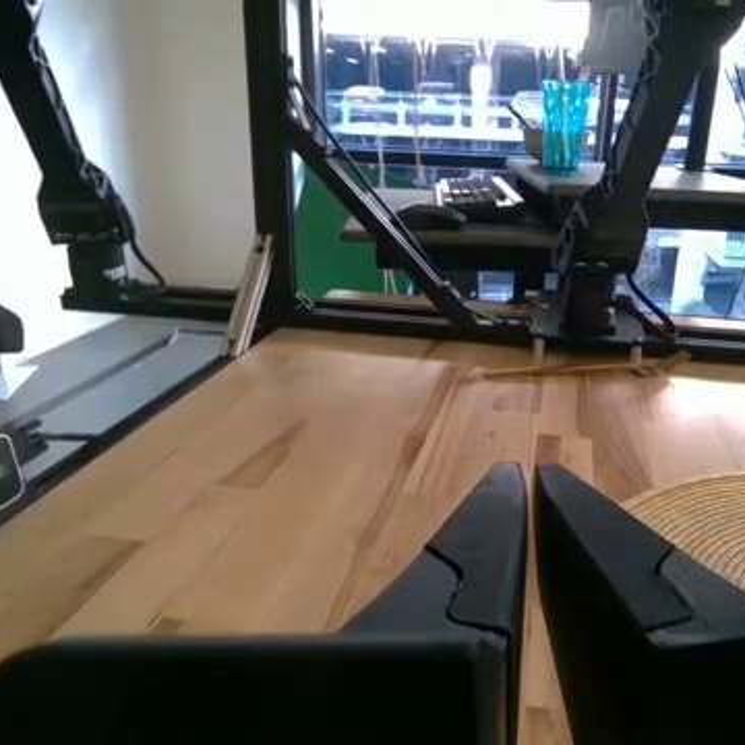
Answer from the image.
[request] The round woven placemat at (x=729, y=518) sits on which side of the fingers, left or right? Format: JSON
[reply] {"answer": "right"}
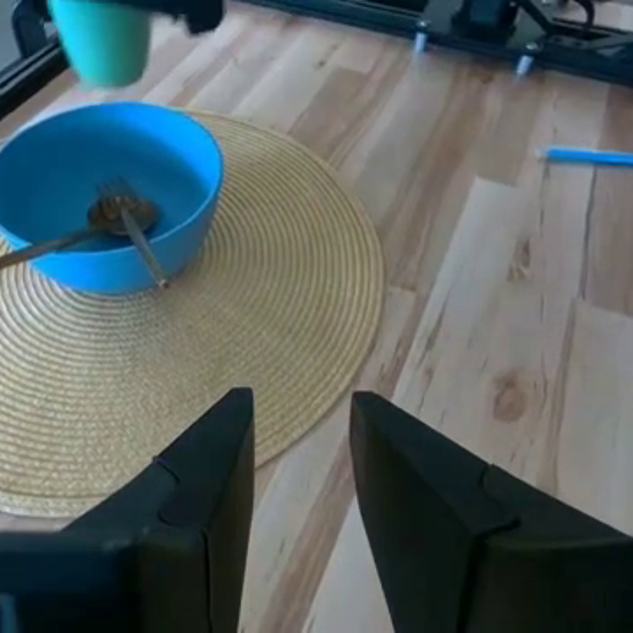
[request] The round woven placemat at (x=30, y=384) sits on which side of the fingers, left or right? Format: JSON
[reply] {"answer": "left"}
